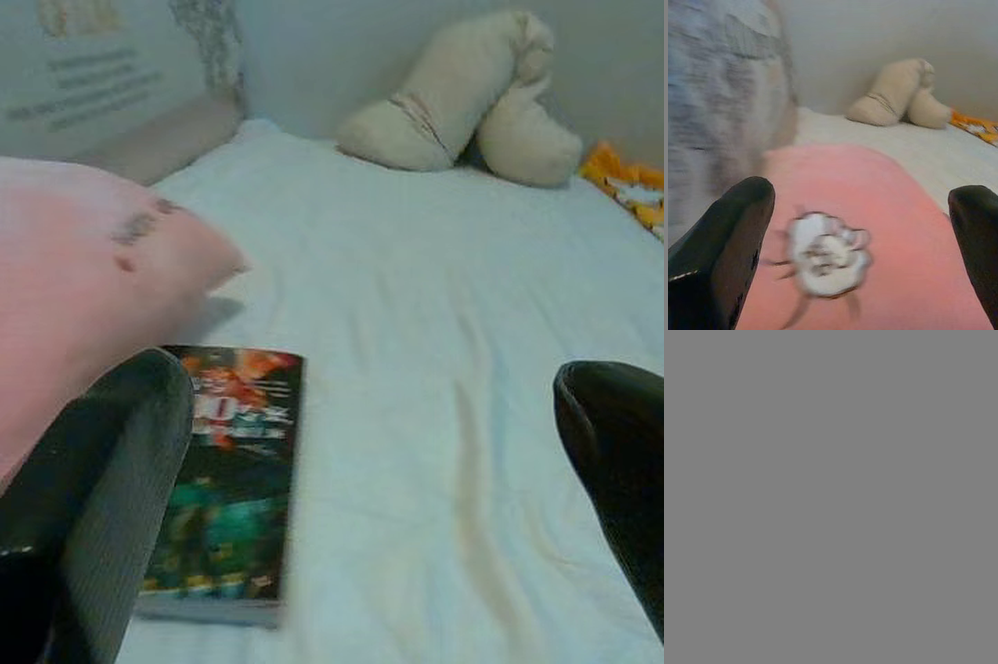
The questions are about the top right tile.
> Jaw opening for the white round emblem at x=823, y=253? Answer in centimetres. Roughly is fine.
7 centimetres.
> Compute the depth of the white round emblem at x=823, y=253 in camera coordinates. Answer in centimetres. Roughly is fine.
23 centimetres.
